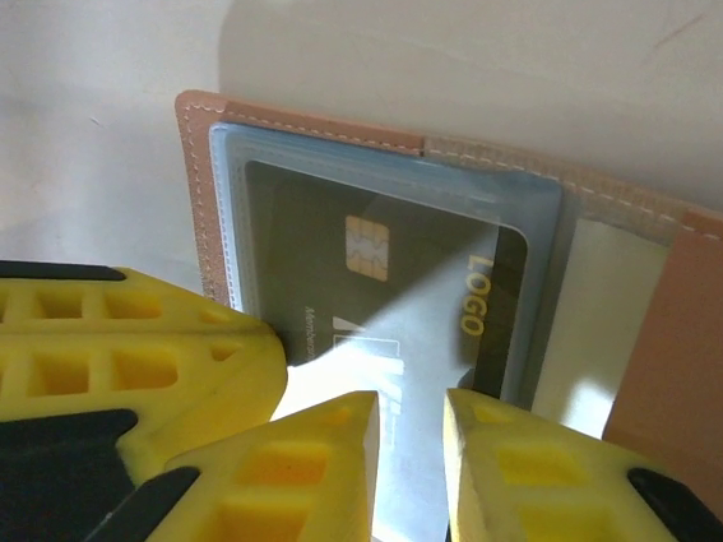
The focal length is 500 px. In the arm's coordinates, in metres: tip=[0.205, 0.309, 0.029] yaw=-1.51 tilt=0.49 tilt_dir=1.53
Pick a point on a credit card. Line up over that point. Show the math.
Credit card: pixel (383, 262)
Spot straight below the gripper: (417, 408)
Offset right in the picture ≈ -0.007 m
Offset up in the picture ≈ 0.030 m
Picture right, in the arm's axes = (cos(yaw), sin(yaw)) = (cos(-1.51), sin(-1.51)) = (0.061, -0.998)
Picture up, in the arm's axes = (-sin(yaw), cos(yaw)) = (0.998, 0.061)
Move = offset right * picture right + offset up * picture up = -0.007 * (0.061, -0.998) + 0.030 * (0.998, 0.061) = (0.030, 0.009) m
Goal = tip + move = (0.205, 0.309) + (0.030, 0.009) = (0.235, 0.318) m
Distance to move = sqrt(0.030^2 + 0.009^2) = 0.031 m
Lined up before the move (within 0.02 m)? 0.031 >= 0.02, so no
